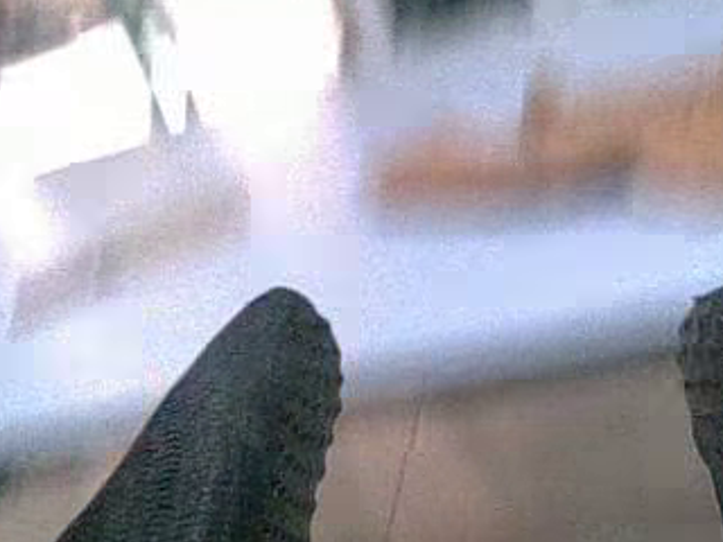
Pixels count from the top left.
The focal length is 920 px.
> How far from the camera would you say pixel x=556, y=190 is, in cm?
43.0 centimeters.
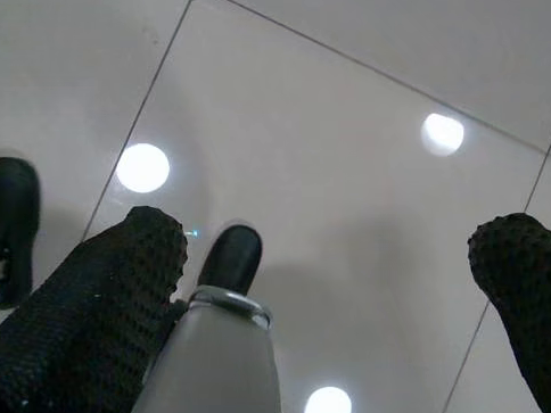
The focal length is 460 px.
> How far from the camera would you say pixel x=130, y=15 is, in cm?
57.6 centimeters.
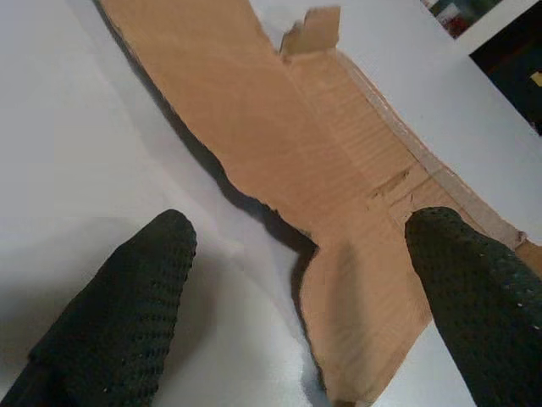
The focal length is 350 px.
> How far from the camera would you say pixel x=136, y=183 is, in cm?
11.4 centimeters.
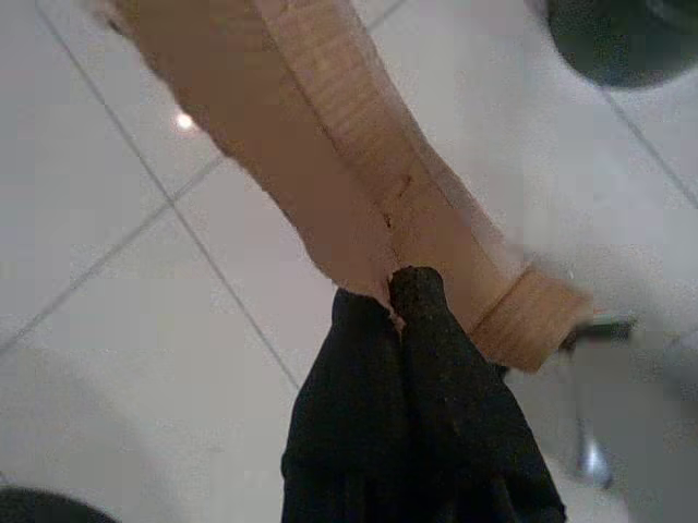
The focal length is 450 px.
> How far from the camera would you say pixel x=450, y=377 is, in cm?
6.3 centimeters.
